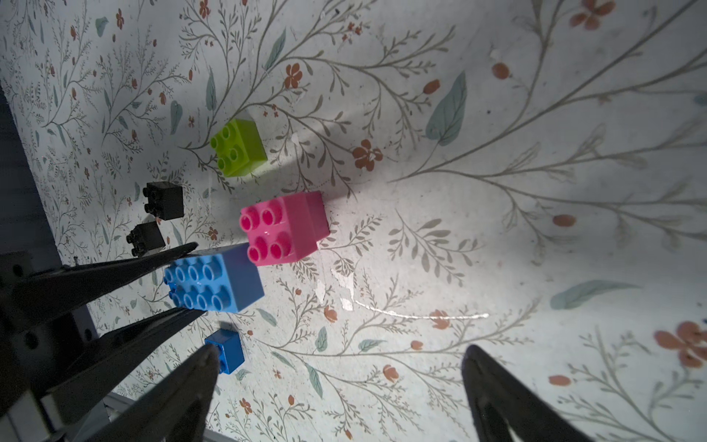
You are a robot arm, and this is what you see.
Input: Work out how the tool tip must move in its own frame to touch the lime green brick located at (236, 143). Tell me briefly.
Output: Estimate: 8.0cm to the left, 5.1cm up and 12.3cm forward.
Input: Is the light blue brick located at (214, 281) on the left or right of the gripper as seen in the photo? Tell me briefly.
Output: Left.
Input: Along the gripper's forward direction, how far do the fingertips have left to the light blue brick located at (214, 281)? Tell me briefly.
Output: I'd say 4.4cm.
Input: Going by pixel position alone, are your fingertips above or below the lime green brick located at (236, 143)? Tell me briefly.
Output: The fingertips appear below the lime green brick located at (236, 143) in the image.
